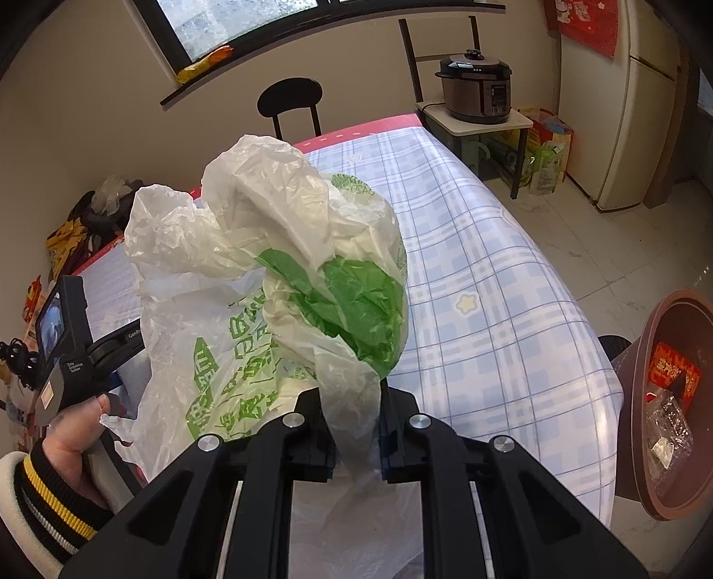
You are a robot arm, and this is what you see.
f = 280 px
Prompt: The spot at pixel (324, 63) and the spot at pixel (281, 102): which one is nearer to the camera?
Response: The spot at pixel (281, 102)

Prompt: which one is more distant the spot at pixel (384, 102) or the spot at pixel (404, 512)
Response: The spot at pixel (384, 102)

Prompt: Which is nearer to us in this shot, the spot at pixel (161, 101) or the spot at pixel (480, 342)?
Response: The spot at pixel (480, 342)

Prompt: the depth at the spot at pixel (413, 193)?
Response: 0.268 m

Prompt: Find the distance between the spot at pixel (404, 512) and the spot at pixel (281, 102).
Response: 0.994 m

